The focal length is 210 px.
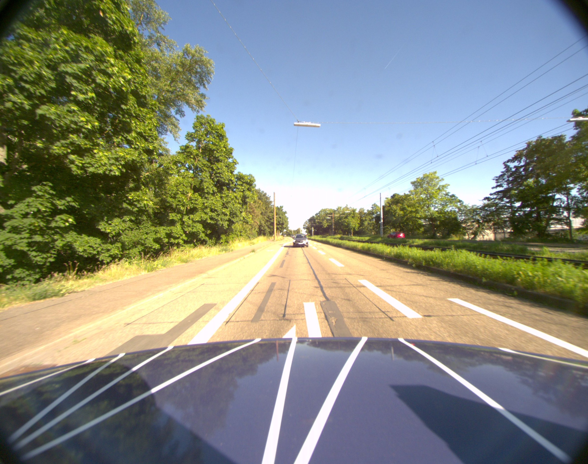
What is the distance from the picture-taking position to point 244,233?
34.1m

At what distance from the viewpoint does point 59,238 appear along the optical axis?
6942 millimetres

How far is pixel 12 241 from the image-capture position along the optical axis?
20.2 feet

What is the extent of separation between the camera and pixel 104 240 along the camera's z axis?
33.3ft

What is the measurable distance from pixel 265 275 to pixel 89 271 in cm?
1554

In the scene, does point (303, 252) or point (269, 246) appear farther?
point (269, 246)

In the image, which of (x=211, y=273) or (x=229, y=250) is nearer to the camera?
(x=211, y=273)

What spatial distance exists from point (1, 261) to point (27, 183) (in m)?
2.94

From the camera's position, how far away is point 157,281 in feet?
25.2

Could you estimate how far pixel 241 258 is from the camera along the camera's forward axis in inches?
564

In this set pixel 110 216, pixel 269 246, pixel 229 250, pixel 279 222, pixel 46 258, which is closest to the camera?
pixel 46 258

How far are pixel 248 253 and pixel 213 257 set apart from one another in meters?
3.17

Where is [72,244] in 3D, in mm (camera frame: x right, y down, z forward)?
(-8845, 396, 8192)

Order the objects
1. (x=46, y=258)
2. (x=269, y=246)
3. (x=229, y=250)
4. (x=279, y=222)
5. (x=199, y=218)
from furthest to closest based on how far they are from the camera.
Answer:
(x=279, y=222) → (x=269, y=246) → (x=229, y=250) → (x=199, y=218) → (x=46, y=258)

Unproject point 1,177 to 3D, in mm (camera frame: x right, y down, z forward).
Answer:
(-9845, -1923, 6925)

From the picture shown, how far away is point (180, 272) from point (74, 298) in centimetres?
383

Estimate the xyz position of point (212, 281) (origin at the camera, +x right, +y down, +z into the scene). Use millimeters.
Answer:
(-3136, 1787, 7826)

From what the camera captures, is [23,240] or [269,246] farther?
[269,246]

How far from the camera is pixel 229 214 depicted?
18841 mm

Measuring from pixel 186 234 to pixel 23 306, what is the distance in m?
14.6

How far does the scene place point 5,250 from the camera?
19.9 feet

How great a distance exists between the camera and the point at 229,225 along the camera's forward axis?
1974 centimetres

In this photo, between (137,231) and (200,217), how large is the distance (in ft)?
28.8
